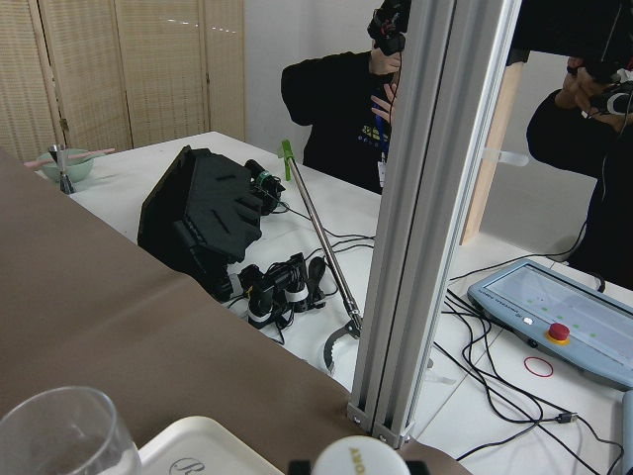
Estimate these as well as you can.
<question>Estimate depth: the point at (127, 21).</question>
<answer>1841 millimetres from the camera.</answer>
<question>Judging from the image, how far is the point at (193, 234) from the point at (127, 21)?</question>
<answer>About 1486 millimetres apart.</answer>
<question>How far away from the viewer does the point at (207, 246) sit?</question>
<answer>It's 766 millimetres away.</answer>
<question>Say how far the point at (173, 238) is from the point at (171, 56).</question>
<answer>Straight line: 1565 millimetres.</answer>
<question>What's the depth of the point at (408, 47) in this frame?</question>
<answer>About 311 millimetres.</answer>
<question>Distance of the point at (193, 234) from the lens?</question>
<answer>I'd estimate 769 millimetres.</answer>
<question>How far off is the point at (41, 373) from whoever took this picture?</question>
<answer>Looks like 523 millimetres.</answer>
